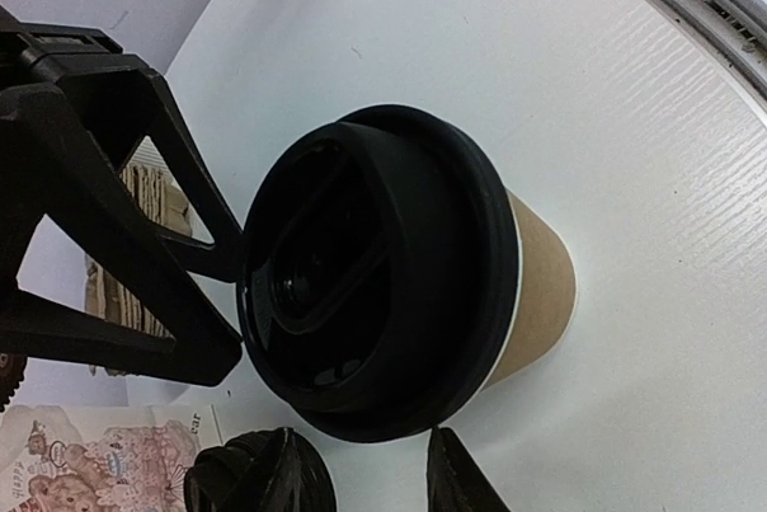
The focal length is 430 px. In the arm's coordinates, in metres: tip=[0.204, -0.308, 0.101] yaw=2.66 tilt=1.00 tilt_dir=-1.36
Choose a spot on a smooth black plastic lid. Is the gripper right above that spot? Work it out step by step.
Smooth black plastic lid: at (376, 289)
Spot straight below the gripper: (373, 446)
Error right in the picture ≈ 0.010 m
Error up in the picture ≈ 0.038 m
Picture right, in the arm's axes = (cos(yaw), sin(yaw)) = (cos(2.66), sin(2.66)) = (-0.886, 0.463)
Picture up, in the arm's axes = (-sin(yaw), cos(yaw)) = (-0.463, -0.886)
Move = error right · picture right + error up · picture up = 0.010 · (-0.886, 0.463) + 0.038 · (-0.463, -0.886) = (-0.026, -0.029) m
New position = tip + move = (0.204, -0.308) + (-0.026, -0.029) = (0.178, -0.337) m
Length of the move = √((-0.026)² + (-0.029)²) = 0.039 m
Lined up (within 0.02 m)? 0.039 ≥ 0.02, so no
